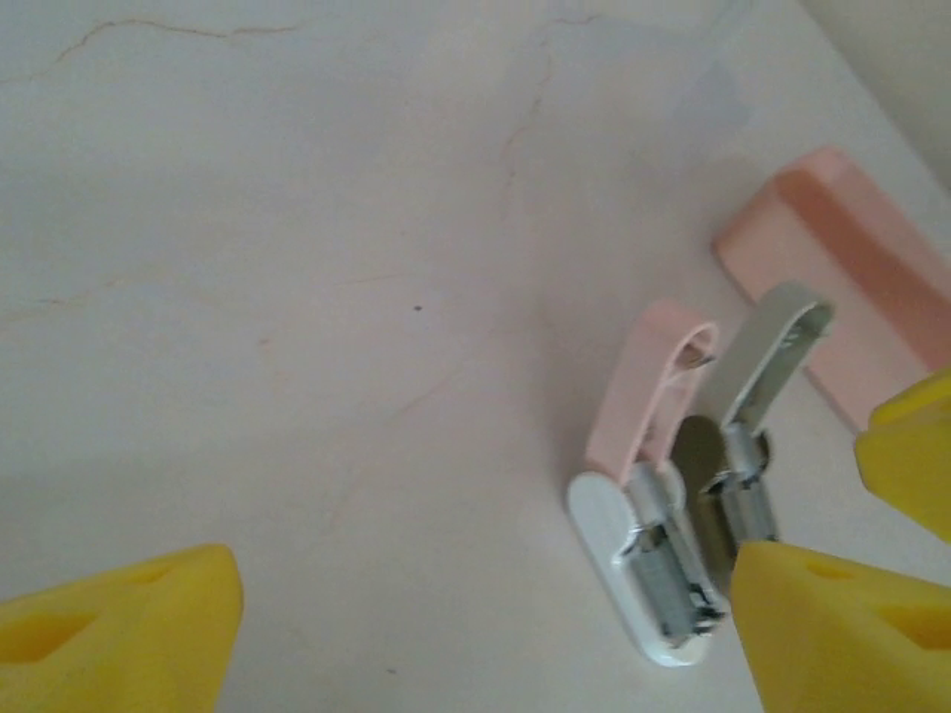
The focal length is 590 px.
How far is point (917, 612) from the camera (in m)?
0.070
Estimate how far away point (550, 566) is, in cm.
17.9
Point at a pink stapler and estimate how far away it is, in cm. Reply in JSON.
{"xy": [664, 505], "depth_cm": 18.4}
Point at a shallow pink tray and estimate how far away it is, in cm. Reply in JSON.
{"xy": [902, 297], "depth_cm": 35.7}
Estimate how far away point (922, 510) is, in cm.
12.9
